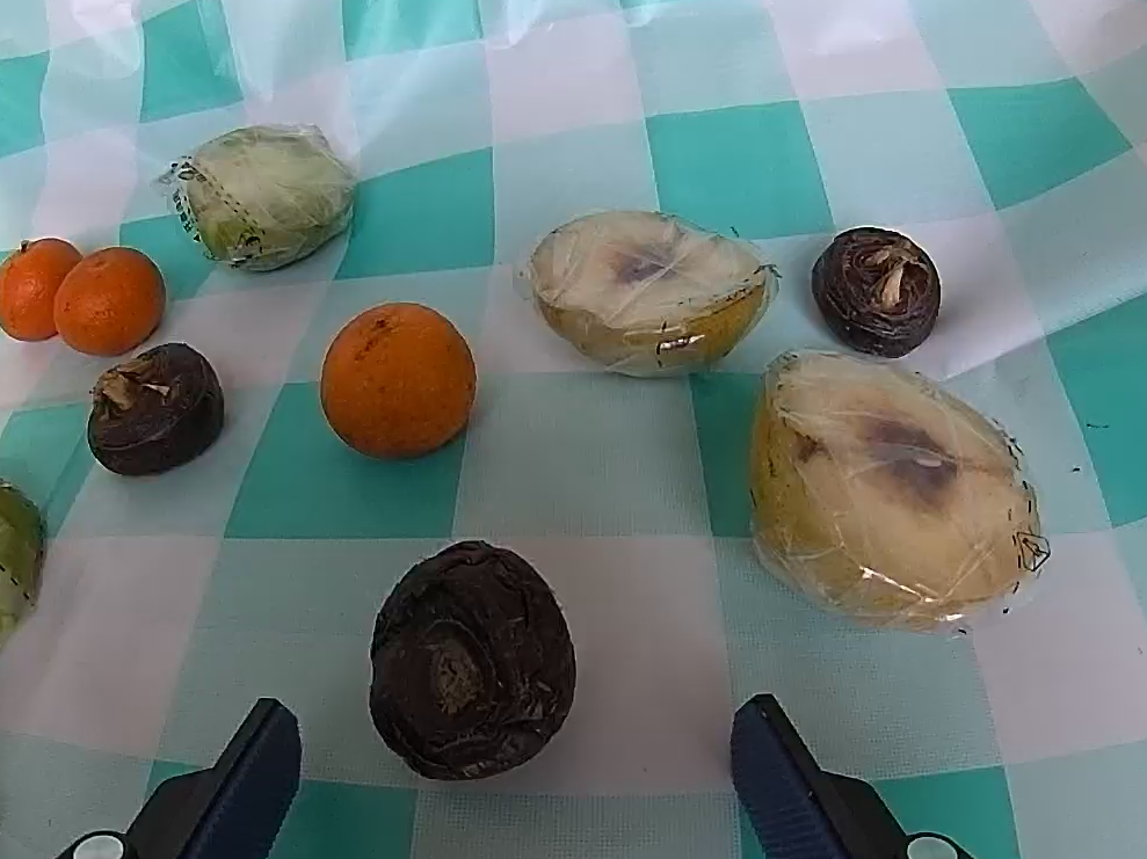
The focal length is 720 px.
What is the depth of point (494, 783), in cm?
12.3
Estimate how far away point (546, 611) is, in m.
0.12
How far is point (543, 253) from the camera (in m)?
0.18
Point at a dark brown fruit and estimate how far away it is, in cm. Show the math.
Location: (469, 652)
Opposite edges: (472, 541), (472, 778)
Size in the image = 778 - 541 = 237 px
Real size ~ 3.9 cm
Distance from the camera = focal length * real size / size in the image = 720 * 3.9 / 237 = 11.8 cm
